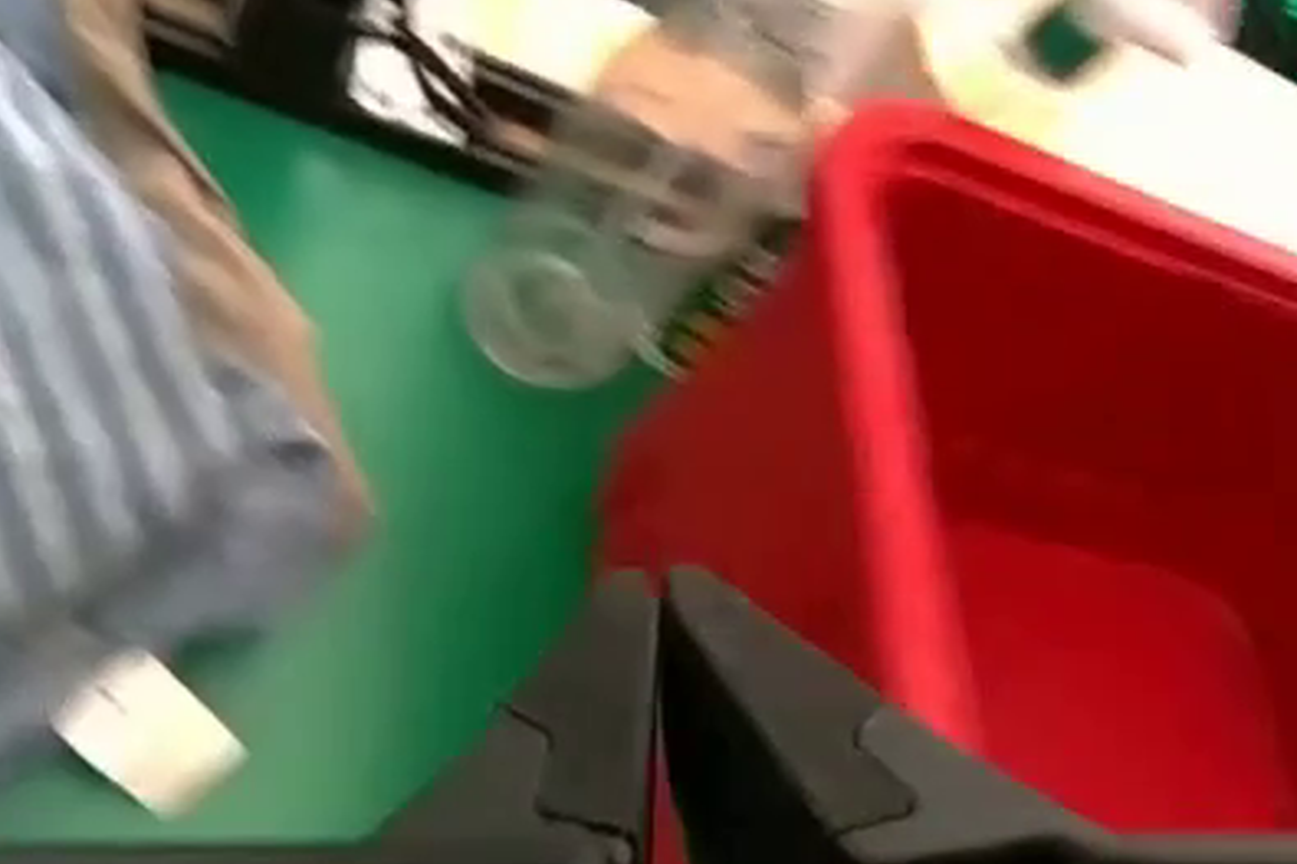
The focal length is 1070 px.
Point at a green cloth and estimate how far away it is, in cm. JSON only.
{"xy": [352, 698], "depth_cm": 39.5}
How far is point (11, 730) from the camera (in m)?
0.321
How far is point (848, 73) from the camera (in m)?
0.351
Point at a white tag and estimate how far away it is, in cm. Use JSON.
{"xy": [139, 727], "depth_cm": 35.0}
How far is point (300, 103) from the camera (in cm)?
50.0
